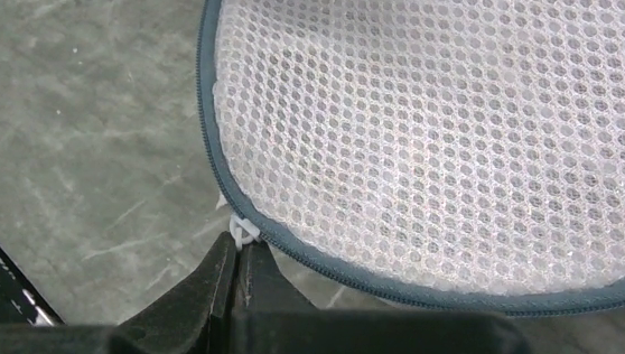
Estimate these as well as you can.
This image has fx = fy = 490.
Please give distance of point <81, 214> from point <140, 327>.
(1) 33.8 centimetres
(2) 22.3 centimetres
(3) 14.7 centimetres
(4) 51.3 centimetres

2

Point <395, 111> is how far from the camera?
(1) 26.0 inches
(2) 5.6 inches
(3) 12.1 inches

2

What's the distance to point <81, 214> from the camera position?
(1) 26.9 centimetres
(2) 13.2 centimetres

1

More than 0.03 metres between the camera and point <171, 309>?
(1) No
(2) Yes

2

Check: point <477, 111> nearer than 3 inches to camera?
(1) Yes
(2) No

2

